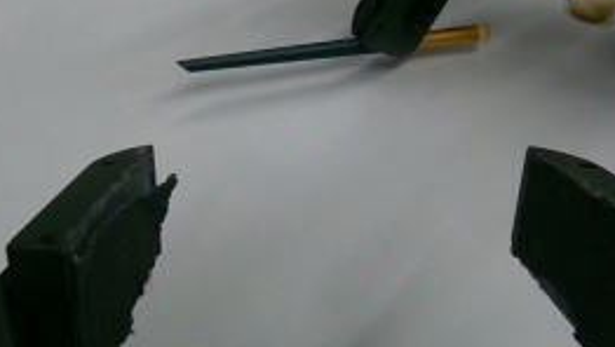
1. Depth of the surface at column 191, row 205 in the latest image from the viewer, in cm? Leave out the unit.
18.7
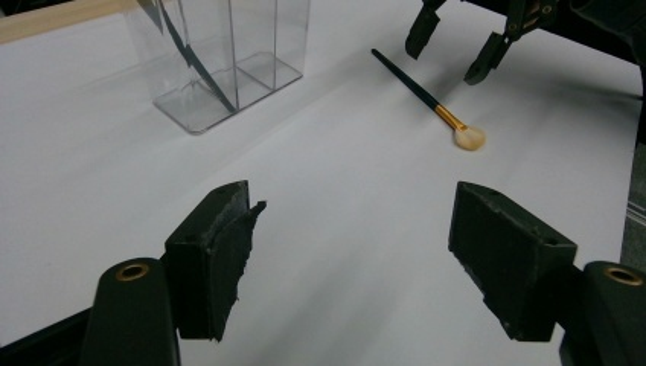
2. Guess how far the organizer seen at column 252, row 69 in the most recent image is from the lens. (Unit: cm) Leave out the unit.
25.6
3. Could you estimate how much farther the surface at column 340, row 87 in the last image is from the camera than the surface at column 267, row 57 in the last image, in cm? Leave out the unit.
5.3
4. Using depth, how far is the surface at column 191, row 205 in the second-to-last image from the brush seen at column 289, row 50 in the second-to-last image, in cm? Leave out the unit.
8.5
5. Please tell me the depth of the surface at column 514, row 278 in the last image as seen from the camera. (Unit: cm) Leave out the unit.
7.3
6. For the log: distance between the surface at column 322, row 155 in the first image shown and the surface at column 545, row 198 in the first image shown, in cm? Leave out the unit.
12.2
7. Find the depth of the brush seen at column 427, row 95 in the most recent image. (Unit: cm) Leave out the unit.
31.4
